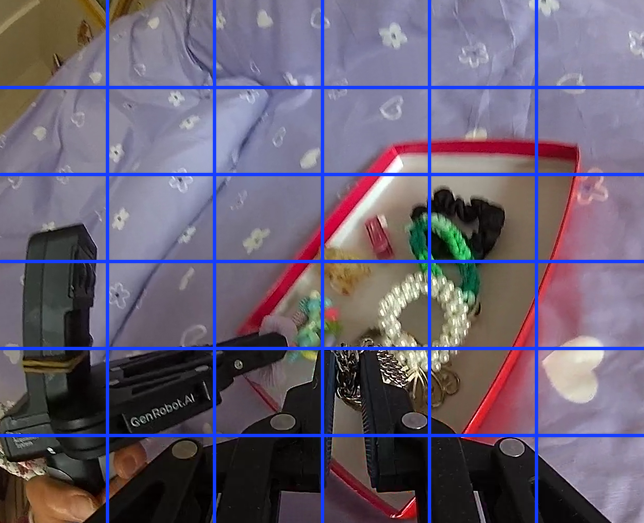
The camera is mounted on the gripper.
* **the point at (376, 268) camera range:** 26.8 cm
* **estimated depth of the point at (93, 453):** 8.7 cm
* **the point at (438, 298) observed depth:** 18.4 cm
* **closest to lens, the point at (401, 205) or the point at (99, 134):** The point at (401, 205)
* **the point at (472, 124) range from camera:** 30.8 cm
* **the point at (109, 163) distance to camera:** 60.6 cm
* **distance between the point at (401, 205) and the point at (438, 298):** 14.2 cm
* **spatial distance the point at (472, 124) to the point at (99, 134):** 76.8 cm
